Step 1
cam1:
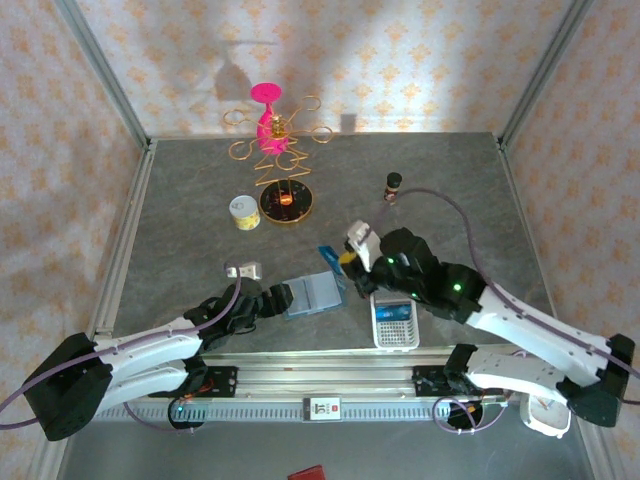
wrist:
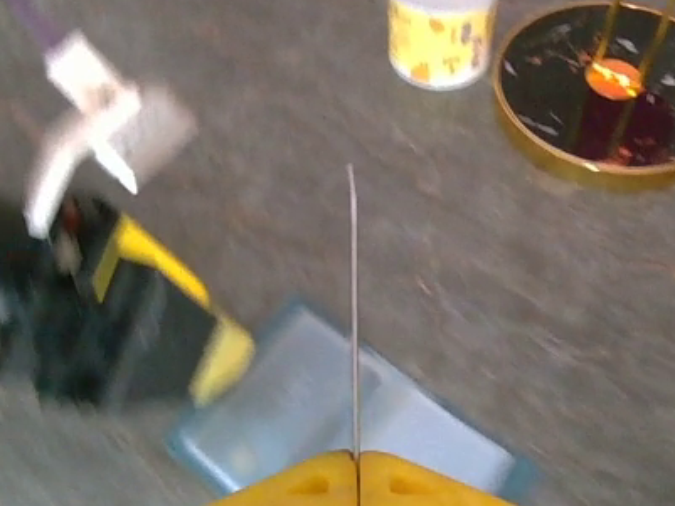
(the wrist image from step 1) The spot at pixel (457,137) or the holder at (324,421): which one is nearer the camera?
holder at (324,421)

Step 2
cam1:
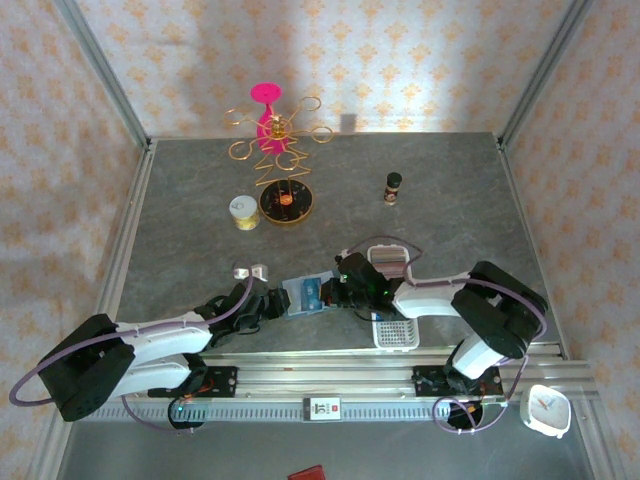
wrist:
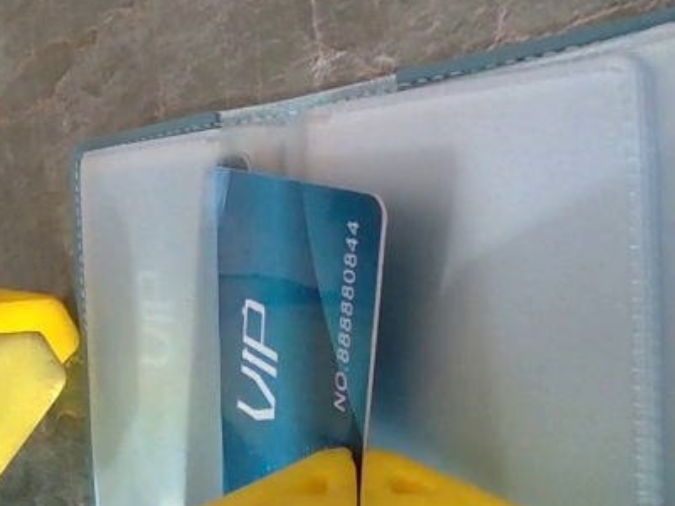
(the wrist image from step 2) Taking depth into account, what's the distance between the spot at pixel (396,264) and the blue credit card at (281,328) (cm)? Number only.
2.1

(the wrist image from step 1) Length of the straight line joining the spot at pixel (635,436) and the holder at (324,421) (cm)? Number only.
15.4

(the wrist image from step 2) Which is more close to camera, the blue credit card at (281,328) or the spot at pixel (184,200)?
blue credit card at (281,328)

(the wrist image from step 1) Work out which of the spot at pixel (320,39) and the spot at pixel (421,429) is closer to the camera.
spot at pixel (421,429)

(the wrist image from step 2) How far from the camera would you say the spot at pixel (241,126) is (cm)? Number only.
12.3

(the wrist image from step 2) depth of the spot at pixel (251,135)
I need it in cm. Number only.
12.0

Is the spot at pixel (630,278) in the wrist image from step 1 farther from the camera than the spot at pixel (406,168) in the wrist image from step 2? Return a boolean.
true

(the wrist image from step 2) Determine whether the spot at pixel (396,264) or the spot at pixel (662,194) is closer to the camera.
spot at pixel (662,194)

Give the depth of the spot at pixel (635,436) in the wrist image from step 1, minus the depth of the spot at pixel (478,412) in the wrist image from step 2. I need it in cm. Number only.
22.7

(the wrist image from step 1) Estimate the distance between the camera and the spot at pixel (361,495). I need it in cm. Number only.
7.7

